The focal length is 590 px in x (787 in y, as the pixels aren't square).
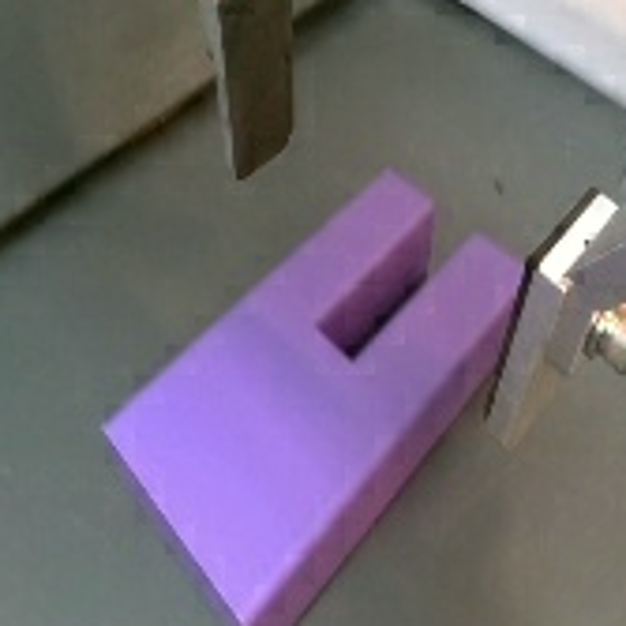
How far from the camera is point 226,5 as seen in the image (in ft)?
0.45

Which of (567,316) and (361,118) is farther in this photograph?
(361,118)

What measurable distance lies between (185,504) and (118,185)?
0.12m

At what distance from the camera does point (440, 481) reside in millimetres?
146

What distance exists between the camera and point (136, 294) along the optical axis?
0.19 metres

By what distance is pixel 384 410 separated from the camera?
13.4cm

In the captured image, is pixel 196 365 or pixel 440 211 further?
pixel 440 211

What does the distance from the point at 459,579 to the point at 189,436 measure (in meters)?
0.07

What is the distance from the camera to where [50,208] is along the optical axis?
0.21 m

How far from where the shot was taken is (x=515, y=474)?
14.6 cm

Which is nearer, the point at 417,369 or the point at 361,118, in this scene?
the point at 417,369

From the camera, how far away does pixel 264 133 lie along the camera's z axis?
162 millimetres

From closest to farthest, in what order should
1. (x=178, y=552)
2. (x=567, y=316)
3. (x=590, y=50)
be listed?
1. (x=590, y=50)
2. (x=567, y=316)
3. (x=178, y=552)

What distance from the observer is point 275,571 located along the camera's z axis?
11.5 cm

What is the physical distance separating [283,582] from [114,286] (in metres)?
0.11

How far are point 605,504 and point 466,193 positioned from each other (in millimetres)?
96

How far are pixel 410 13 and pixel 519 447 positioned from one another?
0.597ft

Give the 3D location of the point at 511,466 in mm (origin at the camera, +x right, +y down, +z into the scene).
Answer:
(51, 30, 147)

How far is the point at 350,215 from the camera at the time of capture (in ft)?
0.56

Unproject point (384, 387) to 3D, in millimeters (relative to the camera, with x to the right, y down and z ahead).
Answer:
(17, 13, 137)

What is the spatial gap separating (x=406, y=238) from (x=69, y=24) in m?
0.13

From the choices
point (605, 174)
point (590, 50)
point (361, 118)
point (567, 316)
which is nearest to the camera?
point (590, 50)

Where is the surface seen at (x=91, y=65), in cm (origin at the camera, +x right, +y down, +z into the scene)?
(-7.8, -6.5, 21.4)
